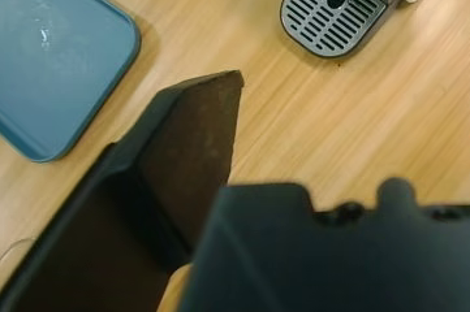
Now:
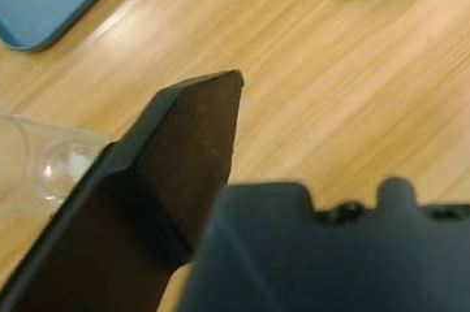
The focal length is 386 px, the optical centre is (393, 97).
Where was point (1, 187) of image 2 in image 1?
hidden
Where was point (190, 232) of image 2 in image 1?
on the gripper
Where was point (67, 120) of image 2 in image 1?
hidden
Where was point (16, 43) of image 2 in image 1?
[36, 155]
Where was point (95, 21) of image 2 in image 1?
[106, 122]
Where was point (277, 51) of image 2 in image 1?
[276, 128]
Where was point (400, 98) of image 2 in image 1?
[396, 157]
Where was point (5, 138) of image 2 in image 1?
hidden
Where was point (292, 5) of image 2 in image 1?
[283, 82]
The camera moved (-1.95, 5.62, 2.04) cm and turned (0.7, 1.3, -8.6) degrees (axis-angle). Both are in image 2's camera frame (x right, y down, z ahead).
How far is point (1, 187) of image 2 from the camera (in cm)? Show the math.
Match in image 1: hidden, so can't triangulate
Estimated depth ~ 29.2 cm
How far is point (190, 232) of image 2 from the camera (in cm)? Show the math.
Match in image 1: it moves with the camera, so can't triangulate
Estimated depth ~ 8.8 cm
